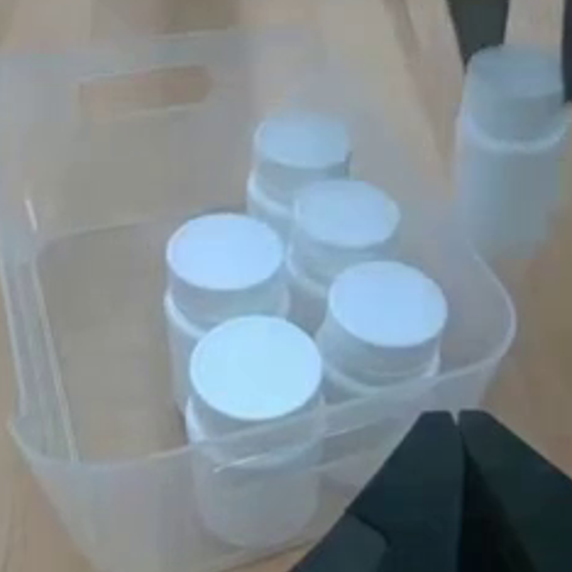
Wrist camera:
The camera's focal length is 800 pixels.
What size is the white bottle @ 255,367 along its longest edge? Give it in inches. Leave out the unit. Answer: 2.7
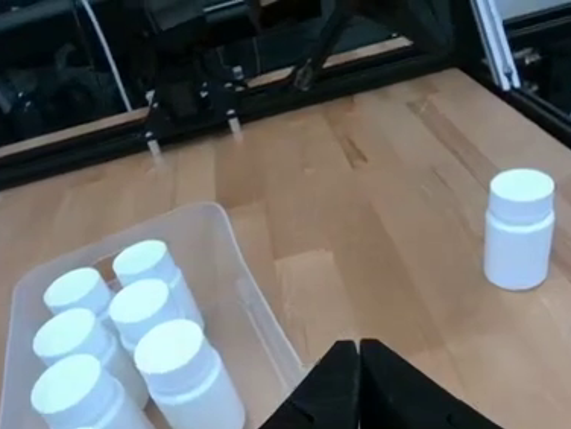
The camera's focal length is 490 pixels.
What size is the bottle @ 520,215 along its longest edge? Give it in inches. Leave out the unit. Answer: 3.1
